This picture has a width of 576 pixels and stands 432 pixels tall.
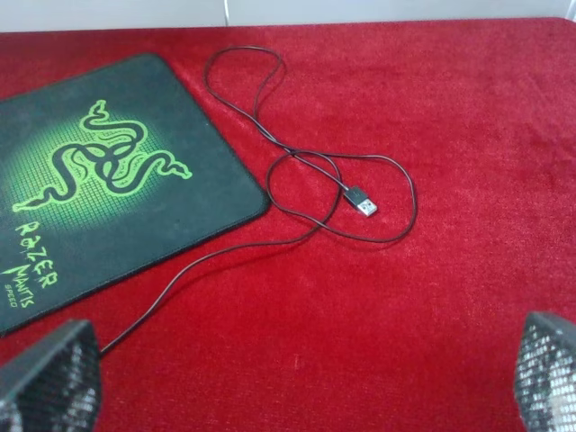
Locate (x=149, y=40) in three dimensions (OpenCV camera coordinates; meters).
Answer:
(-0.160, -0.211, 0.642)

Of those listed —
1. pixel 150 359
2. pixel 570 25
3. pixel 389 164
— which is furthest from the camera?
pixel 570 25

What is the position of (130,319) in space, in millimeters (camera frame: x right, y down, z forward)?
(-116, 74, 405)

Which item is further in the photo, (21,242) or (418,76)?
(418,76)

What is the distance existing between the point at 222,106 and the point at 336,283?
24.1 cm

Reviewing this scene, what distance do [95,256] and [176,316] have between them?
9.0 centimetres

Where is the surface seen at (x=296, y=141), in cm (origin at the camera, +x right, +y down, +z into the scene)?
(1.0, -7.4, 51.9)

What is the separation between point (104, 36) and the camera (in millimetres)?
653

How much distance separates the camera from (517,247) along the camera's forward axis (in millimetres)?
428

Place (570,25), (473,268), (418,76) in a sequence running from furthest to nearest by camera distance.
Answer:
1. (570,25)
2. (418,76)
3. (473,268)

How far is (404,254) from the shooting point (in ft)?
1.41

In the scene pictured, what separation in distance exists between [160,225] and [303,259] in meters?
0.13

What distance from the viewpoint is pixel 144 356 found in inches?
15.19

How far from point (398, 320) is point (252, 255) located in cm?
12.5

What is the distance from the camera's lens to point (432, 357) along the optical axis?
0.37 m

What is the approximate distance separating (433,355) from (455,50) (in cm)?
36.7

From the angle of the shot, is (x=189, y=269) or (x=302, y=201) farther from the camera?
(x=302, y=201)

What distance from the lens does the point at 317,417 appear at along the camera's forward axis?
0.35 meters

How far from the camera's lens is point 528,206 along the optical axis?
453mm

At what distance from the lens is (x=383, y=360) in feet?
1.23

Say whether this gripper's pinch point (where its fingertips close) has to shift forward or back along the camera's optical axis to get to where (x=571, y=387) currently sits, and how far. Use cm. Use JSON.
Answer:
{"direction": "back", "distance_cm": 2.0}

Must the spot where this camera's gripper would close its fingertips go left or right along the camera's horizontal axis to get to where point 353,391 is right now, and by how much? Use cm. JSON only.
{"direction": "right", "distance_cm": 4.0}

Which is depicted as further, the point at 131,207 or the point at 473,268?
the point at 131,207

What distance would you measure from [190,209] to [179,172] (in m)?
0.05

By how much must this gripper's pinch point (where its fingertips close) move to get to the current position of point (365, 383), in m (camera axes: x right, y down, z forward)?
(0.049, 0.079, 0.245)

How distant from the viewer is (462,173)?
18.93 inches

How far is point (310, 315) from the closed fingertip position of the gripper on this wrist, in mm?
283
